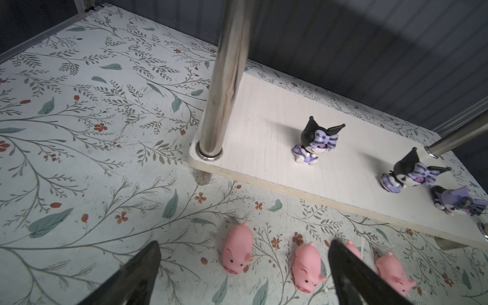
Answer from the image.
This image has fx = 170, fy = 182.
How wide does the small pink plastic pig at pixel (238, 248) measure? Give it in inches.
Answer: about 1.2 inches
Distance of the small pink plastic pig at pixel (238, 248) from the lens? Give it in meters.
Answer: about 0.185 meters
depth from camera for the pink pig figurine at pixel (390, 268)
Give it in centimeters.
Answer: about 23.7 centimeters
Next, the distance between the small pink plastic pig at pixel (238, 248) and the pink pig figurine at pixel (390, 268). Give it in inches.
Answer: about 8.7 inches
